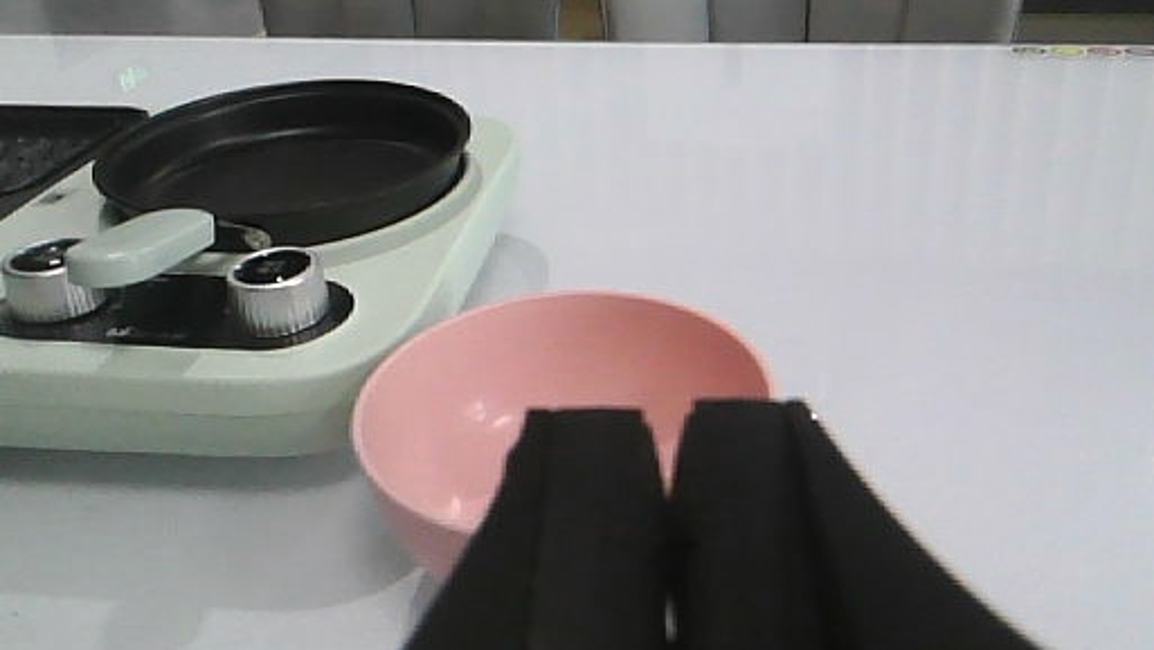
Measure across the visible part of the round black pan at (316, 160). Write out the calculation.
Real size: about 16.1 cm
Opposite edges: (95, 169), (461, 158)
Size in pixels = sqrt((461 - 95)^2 + (169 - 158)^2) = 366 px
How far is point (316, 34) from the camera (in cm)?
173.7
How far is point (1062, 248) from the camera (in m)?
0.561
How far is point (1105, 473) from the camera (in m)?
0.400
